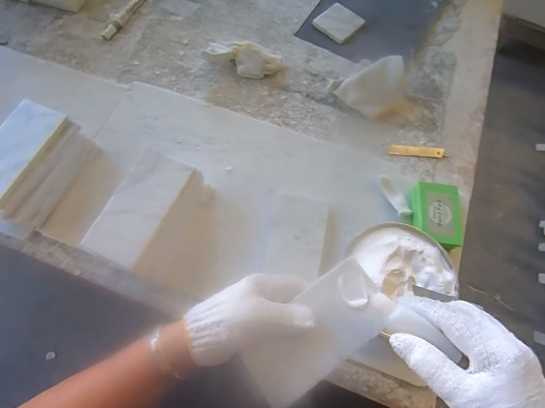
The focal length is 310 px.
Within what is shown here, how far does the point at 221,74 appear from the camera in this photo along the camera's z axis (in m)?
0.579

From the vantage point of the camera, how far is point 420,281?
0.401m

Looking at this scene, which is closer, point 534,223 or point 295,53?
point 295,53

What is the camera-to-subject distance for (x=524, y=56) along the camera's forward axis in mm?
1431

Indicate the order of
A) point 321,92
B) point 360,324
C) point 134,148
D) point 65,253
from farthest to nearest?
point 321,92, point 134,148, point 65,253, point 360,324

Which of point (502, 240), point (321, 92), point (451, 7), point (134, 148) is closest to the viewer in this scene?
point (134, 148)

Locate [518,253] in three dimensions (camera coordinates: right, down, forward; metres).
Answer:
(1.006, 0.201, 1.247)

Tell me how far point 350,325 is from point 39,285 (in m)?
1.274

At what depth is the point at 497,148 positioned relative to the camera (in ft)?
4.527

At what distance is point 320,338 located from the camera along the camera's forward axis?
295mm

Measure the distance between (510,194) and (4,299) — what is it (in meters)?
2.038

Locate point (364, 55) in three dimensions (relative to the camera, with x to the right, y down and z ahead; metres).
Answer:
(0.180, -0.290, 0.597)

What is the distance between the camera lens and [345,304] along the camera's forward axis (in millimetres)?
310

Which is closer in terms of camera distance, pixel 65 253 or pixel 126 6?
pixel 65 253

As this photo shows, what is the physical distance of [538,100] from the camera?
1412 millimetres

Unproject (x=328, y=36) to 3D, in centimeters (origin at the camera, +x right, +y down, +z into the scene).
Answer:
(11.1, -33.4, 60.8)

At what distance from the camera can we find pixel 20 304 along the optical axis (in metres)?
1.111

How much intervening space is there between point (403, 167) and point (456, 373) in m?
0.340

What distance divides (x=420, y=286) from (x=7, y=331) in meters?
1.352

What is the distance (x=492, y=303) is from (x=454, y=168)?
3.452 feet

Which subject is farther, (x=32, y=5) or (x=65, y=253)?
(x=32, y=5)

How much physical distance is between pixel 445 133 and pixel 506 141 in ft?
3.777

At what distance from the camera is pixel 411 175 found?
1.641ft
